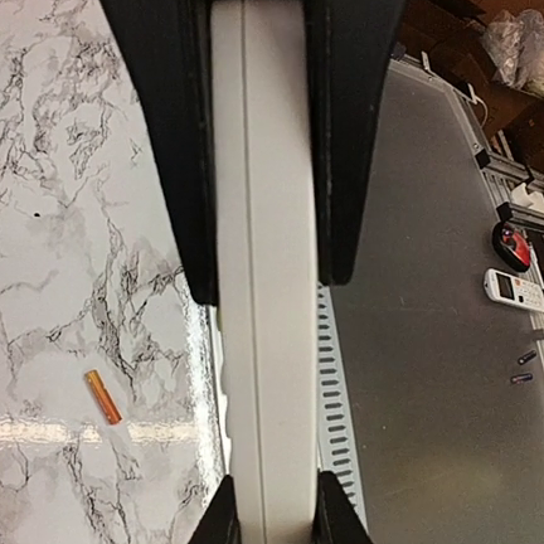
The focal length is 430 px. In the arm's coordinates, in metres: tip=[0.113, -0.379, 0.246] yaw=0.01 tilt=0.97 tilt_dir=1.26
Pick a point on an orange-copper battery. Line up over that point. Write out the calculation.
Orange-copper battery: pixel (103, 398)
Spot straight below the gripper: (150, 476)
Offset right in the image ≈ -0.040 m
Offset up in the image ≈ 0.055 m
Image right, in the arm's axes = (cos(yaw), sin(yaw)) = (cos(0.01), sin(0.01)) = (1.000, 0.010)
Image up, in the arm's axes = (-sin(yaw), cos(yaw)) = (-0.010, 1.000)
Move = offset right * image right + offset up * image up = -0.040 * (1.000, 0.010) + 0.055 * (-0.010, 1.000) = (-0.041, 0.055) m
Goal = tip + move = (0.113, -0.379) + (-0.041, 0.055) = (0.072, -0.324) m
Distance to move = sqrt((-0.041)^2 + 0.055^2) = 0.069 m
Lined up before the move (within 0.02 m)? 0.069 >= 0.02, so no
